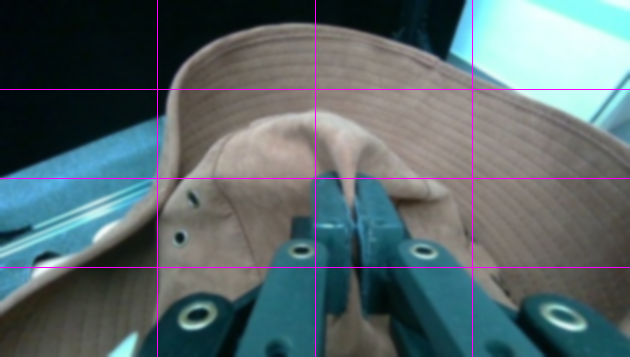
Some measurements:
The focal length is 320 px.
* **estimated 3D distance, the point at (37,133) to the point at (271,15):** 93.5 cm
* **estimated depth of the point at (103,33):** 100.4 cm
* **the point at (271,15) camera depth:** 115.9 cm
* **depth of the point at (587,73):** 115.7 cm
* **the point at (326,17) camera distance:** 125.3 cm
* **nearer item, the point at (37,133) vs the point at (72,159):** the point at (37,133)
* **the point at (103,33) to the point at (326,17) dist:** 77.0 cm
